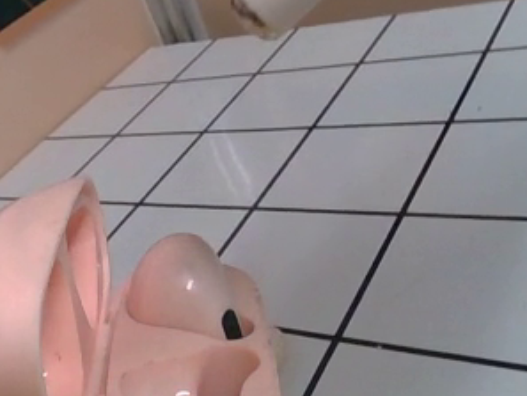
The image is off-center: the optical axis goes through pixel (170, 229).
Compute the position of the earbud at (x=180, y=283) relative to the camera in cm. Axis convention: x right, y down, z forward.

0.1, 0.7, 8.9

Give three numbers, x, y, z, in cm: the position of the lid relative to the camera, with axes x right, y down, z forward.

-1.4, 0.9, 6.7

